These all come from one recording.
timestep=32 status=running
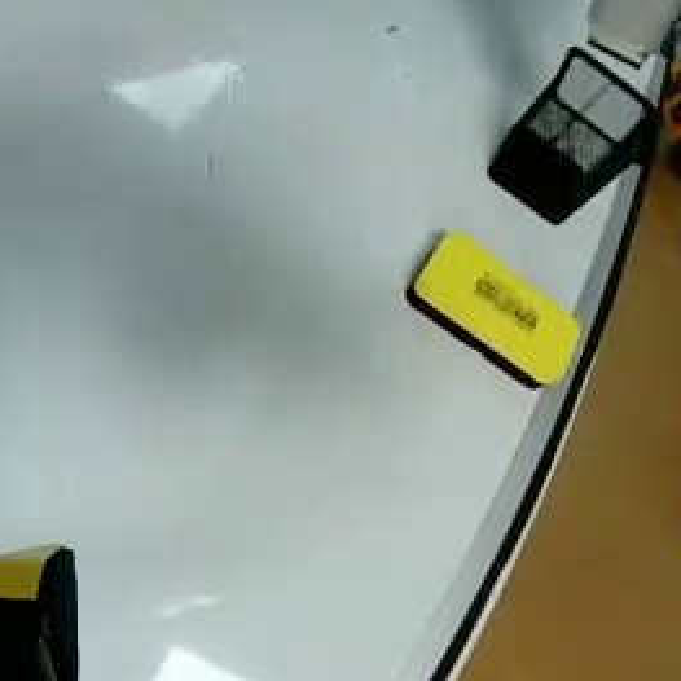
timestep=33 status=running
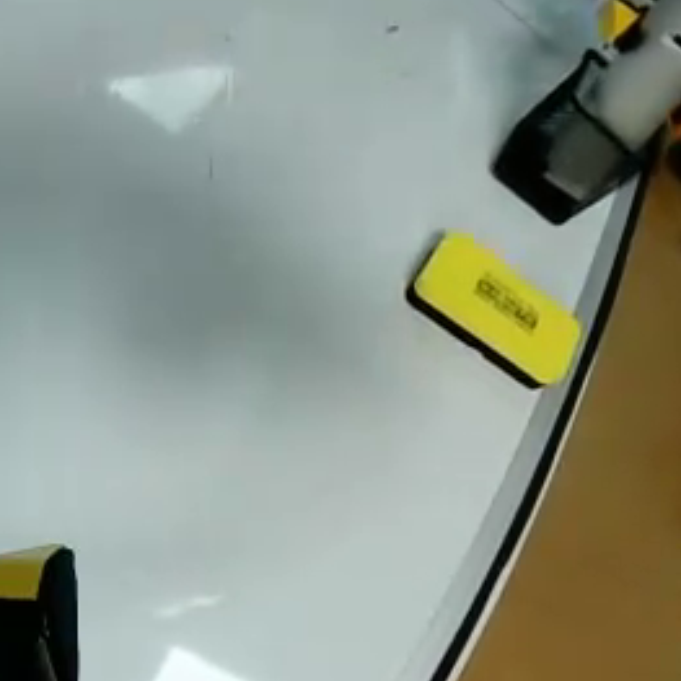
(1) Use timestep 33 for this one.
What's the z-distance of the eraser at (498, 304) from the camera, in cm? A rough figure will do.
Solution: 33 centimeters
